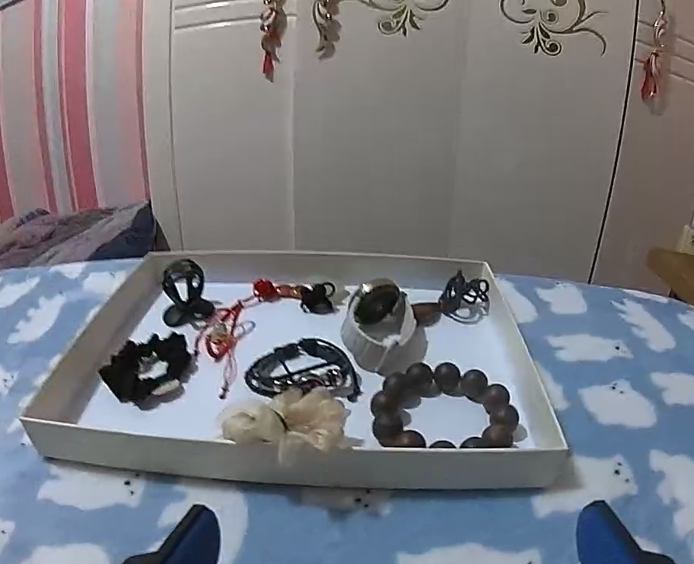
What's the z-distance of pixel <477, 278> from the camera? (in cm)
43.8 cm
farther from camera: pixel <397, 5> than pixel <254, 430>?
yes
Nearer to camera: pixel <456, 203>, or pixel <482, 549>?
pixel <482, 549>
Taking depth into account, what's the distance between pixel <482, 549> and pixel <477, 278>? (in cm)
28.0 cm
From this vantage point, how far off is pixel <243, 171>? (in cm)
115.7 cm
Compute the depth of pixel <424, 250> in camera coordinates. (in cm)
121.7 cm
What distance separates pixel <243, 171> from pixel <456, 203>? (in cm)
54.3 cm
